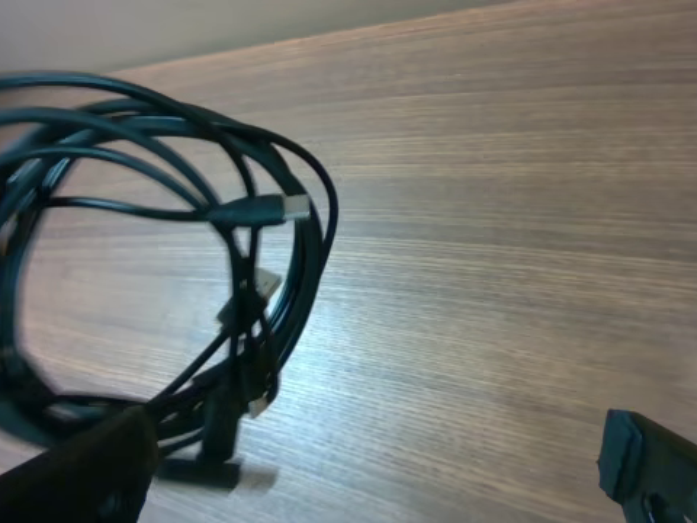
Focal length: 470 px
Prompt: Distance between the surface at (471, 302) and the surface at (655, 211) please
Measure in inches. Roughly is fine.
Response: 5 inches

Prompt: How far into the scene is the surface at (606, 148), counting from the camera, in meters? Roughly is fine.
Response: 0.30 meters

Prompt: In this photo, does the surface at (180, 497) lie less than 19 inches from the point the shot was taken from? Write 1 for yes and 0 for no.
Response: 1

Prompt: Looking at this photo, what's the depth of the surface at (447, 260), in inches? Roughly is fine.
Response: 13 inches

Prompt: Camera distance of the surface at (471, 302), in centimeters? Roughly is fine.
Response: 30 centimeters

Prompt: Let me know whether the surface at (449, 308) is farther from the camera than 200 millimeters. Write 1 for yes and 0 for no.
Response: 1

